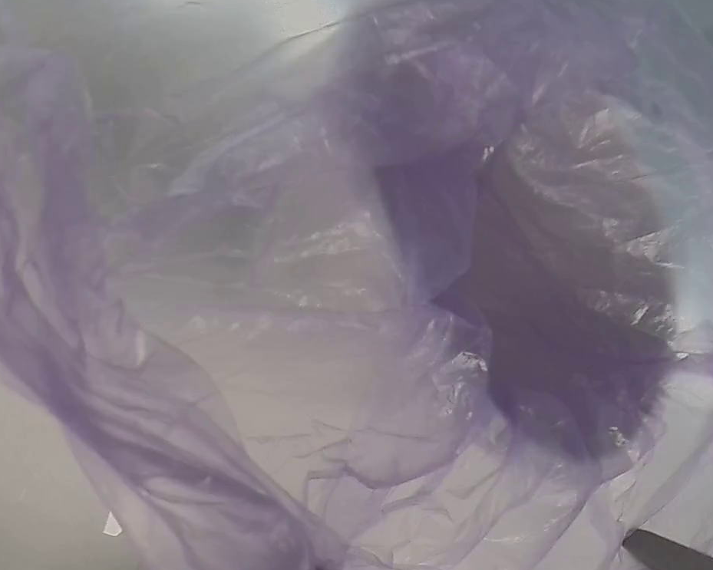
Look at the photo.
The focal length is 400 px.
How far is the surface at (x=0, y=561) from the surface at (x=38, y=494) (centimeters)? Format: JSON -> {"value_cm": 6.2}
From the camera, how far is the surface at (x=74, y=485) (centimeters)? Format: JSON -> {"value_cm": 20.4}
what depth is the surface at (x=23, y=497) at
(Unit: centimeters) Format: JSON -> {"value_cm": 18.5}
Kindly provide the distance between the surface at (x=23, y=497) and the surface at (x=95, y=559). (Unit: centimeters) Format: JSON -> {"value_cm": 6.9}
Measure how far the surface at (x=46, y=473) and the surface at (x=74, y=485) are from each other. (Unit: centimeters) Format: JSON -> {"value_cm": 2.2}
Tell me the distance from the camera to the surface at (x=95, y=559). (Unit: centimeters) Format: JSON -> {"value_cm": 19.3}
